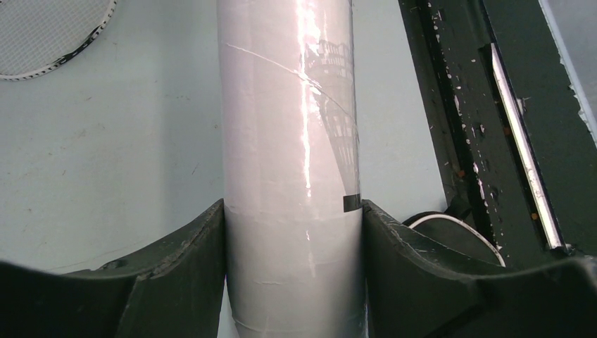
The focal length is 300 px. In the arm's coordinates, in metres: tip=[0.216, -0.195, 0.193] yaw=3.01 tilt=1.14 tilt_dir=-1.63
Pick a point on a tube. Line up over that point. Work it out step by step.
Tube: at (288, 115)
Spot straight below the gripper: (296, 206)
Error right in the image ≈ 0.006 m (measured in the arm's xy plane; from this camera angle, the point appears left of the landing spot)
Error up in the image ≈ 0.025 m
Image right, in the arm's axes = (cos(yaw), sin(yaw)) = (cos(3.01), sin(3.01)) = (-0.991, 0.131)
Image up, in the arm's axes = (-sin(yaw), cos(yaw)) = (-0.131, -0.991)
Move = error right · image right + error up · image up = 0.006 · (-0.991, 0.131) + 0.025 · (-0.131, -0.991) = (-0.009, -0.024) m
Target = tip + move = (0.216, -0.195) + (-0.009, -0.024) = (0.207, -0.219) m
Length of the move = √((-0.009)² + (-0.024)²) = 0.026 m
Lined up before moving (within 0.02 m)? 0.026 ≥ 0.02, so no
